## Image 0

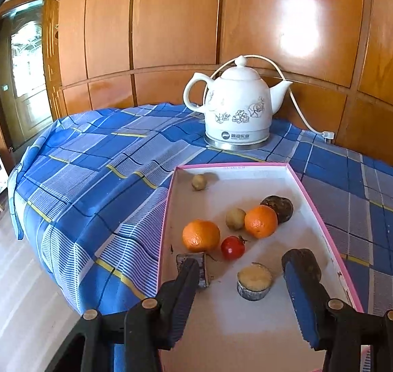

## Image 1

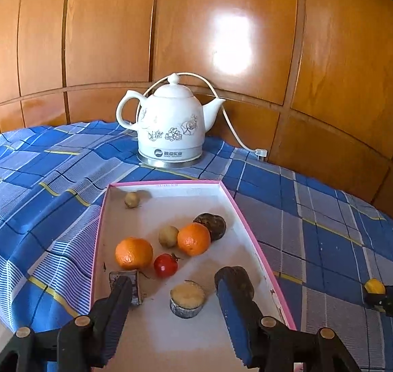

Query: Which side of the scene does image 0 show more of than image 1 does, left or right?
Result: left
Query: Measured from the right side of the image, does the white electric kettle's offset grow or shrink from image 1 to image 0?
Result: shrink
